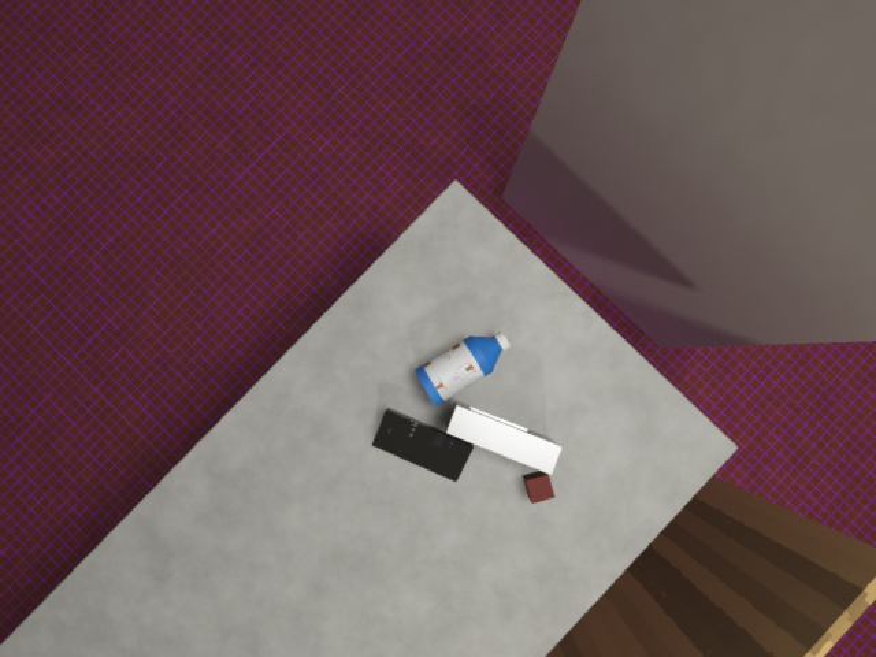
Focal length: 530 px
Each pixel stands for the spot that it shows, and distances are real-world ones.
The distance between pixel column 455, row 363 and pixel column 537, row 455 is 18.2 centimeters.
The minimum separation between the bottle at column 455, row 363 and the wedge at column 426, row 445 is 3.7 centimeters.
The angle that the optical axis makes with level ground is 87 deg.
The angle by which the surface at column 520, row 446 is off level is 0 deg.
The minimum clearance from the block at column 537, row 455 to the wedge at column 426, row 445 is 1.2 centimeters.
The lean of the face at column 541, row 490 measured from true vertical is 90 deg.
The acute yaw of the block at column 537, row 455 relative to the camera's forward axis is 68 deg.
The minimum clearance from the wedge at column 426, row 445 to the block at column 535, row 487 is 9.5 centimeters.
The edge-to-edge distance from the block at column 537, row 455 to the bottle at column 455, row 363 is 1.0 centimeters.
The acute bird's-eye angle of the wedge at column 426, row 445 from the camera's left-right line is 23 deg.
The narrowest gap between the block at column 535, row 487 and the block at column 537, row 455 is 1.5 centimeters.
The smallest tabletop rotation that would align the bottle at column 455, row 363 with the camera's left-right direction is 31 deg.
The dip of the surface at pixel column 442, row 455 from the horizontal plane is 27 deg.
